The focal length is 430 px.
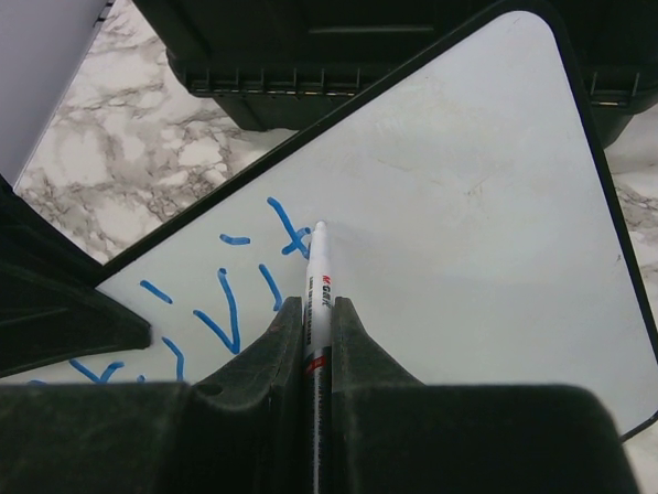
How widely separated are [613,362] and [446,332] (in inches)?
4.77

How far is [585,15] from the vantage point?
25.4cm

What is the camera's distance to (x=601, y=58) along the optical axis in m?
0.276

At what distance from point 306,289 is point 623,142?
1.226ft

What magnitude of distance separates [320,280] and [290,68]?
0.262 metres

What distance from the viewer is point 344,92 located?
350 mm

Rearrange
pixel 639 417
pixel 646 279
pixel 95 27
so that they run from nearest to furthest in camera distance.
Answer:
1. pixel 639 417
2. pixel 646 279
3. pixel 95 27

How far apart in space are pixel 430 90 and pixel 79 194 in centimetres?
50.9

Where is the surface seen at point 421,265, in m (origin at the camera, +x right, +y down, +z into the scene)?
(0.046, 0.009, 0.212)

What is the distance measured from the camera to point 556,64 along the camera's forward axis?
0.187m

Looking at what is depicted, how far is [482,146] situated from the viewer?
0.195 meters

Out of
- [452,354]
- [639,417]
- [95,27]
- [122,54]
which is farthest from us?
[95,27]

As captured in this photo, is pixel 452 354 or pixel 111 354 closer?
pixel 111 354

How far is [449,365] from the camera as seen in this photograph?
9.28 inches

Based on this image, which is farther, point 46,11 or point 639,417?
point 46,11

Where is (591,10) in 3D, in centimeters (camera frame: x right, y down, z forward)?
(15.5, -14.0, 25.1)

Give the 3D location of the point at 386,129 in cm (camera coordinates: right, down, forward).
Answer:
(2.5, -5.1, 18.7)

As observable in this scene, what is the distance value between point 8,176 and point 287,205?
23.90 inches

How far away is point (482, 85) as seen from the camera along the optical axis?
186 mm

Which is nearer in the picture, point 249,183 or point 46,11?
point 249,183

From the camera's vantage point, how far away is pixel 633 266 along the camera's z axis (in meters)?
0.237

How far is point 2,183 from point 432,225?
0.613 ft

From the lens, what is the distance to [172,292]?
197mm
